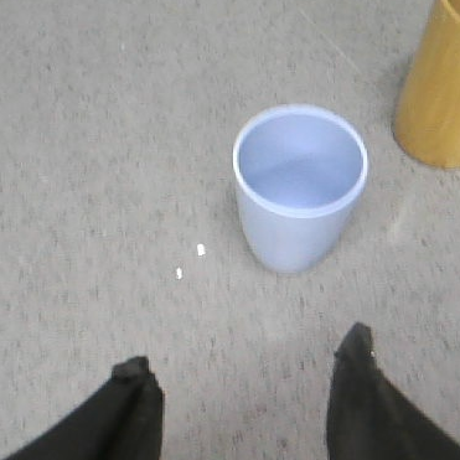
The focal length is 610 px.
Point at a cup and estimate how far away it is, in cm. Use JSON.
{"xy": [299, 158], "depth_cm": 39.4}
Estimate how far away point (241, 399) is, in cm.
39.3
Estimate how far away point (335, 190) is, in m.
0.392
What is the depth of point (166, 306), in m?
0.421
